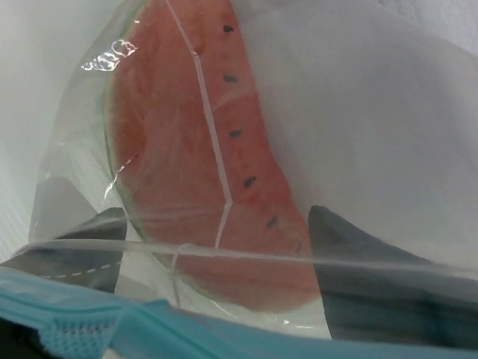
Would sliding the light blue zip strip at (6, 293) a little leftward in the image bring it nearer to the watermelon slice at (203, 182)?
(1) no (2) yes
(1)
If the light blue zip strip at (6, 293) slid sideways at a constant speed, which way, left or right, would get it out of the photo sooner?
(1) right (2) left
(2)
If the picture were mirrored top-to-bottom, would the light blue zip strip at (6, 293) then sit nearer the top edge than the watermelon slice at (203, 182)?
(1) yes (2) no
(1)
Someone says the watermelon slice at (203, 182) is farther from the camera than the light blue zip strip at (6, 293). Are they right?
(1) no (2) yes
(2)
